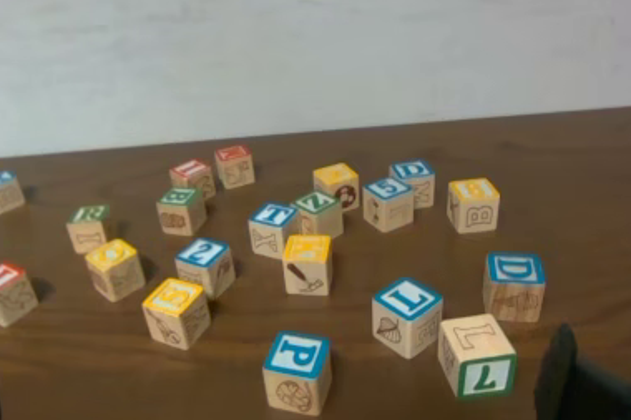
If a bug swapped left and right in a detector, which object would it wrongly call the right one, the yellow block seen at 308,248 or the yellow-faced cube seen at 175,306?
the yellow-faced cube
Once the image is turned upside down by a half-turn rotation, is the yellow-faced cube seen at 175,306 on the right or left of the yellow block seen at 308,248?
right
